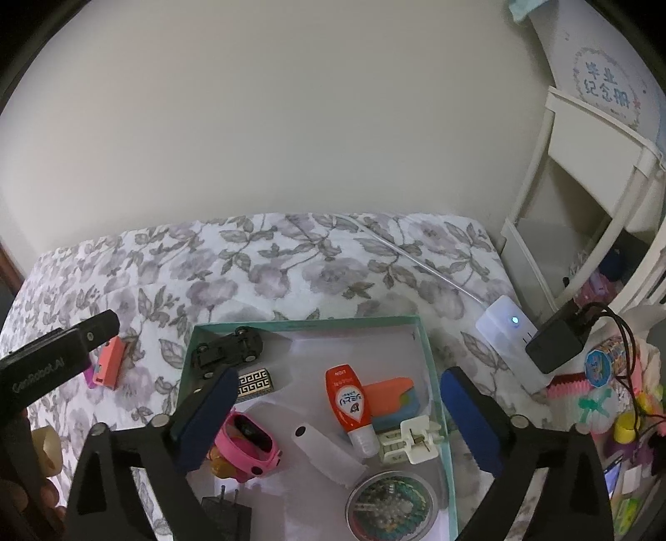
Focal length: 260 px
<question>Tell which is farther away: the surface at (412,330) or the surface at (256,195).</question>
<answer>surface at (256,195)</answer>
<question>What distance separates the green tray at (432,367) from the camera in m? Digits only.</question>
<answer>0.206</answer>
<question>Depth comparison between the surface at (173,398) and the plain cream wall at (292,124): which is farther?</question>
<answer>plain cream wall at (292,124)</answer>
<question>how far away is the surface at (322,87) from the camera in this shot
Report lengths in m. Digits only.</question>
<answer>0.255</answer>
